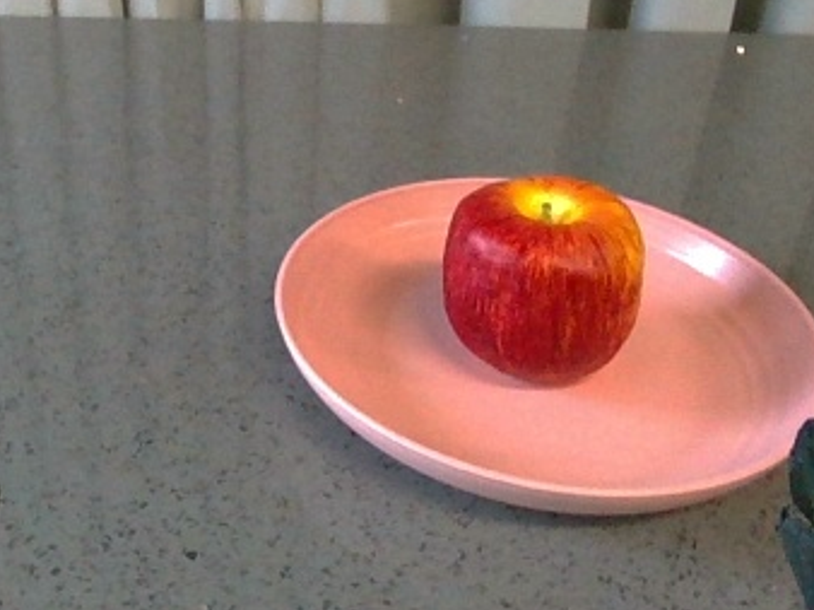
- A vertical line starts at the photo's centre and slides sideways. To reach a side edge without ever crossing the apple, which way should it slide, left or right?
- left
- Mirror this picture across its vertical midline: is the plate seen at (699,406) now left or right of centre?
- left
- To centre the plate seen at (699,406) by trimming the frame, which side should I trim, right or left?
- left
